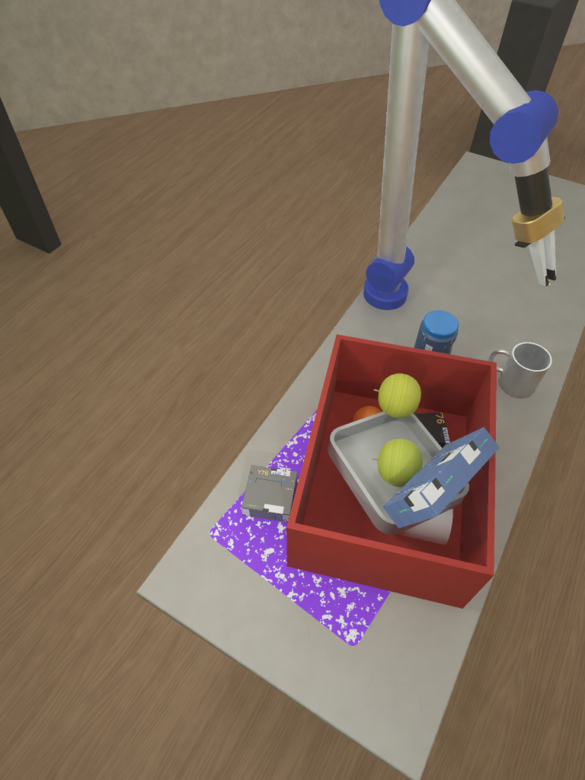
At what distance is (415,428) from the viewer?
99.4 cm

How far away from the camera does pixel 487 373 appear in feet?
3.28

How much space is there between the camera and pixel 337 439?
3.190 feet

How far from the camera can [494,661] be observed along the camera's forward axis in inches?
55.07

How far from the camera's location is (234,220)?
2.53m

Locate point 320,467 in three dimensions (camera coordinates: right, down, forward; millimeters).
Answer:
(54, 150, 1042)

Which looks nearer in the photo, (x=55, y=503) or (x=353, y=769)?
(x=353, y=769)

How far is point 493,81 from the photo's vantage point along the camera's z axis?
0.85 m

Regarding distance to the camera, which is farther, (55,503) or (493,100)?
(55,503)

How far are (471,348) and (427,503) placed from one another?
594 mm

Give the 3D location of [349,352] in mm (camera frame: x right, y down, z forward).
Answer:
(111, -73, 1043)

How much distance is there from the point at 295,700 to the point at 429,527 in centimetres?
33.8

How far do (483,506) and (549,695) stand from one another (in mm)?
854

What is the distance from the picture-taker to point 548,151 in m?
0.90

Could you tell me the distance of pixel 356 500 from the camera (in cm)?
100.1

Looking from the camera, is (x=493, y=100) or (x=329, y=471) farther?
(x=329, y=471)

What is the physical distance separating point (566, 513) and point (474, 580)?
3.432ft
